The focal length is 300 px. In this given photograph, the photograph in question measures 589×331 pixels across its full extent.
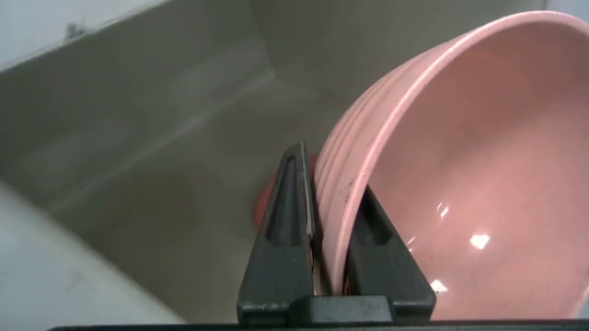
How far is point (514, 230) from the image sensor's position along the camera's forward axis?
0.156m

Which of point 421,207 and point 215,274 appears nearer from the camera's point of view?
point 421,207

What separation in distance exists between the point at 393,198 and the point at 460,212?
42mm

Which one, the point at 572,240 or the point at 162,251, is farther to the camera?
the point at 162,251

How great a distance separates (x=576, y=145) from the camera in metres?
0.130

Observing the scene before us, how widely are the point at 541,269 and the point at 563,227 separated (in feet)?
0.078

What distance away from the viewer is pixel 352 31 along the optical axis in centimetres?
43.2

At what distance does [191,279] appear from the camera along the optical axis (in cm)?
35.7

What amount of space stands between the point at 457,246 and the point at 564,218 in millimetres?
51

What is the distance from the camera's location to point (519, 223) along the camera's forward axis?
155 millimetres

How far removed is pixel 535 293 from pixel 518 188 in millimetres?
53

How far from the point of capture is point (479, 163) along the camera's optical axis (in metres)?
0.159

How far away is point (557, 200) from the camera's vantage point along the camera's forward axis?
14.3 centimetres

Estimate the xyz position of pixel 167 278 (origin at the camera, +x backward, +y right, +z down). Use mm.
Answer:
(-363, -153, 137)

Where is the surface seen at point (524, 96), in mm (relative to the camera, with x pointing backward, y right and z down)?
(-124, 99, -30)

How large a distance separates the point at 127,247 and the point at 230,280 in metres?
0.168

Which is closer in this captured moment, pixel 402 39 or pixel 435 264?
pixel 435 264

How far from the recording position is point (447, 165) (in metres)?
0.163

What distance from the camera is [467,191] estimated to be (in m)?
0.165

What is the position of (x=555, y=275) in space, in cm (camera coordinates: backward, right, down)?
(-14.1, 12.9, 5.3)

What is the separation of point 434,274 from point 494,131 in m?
0.082
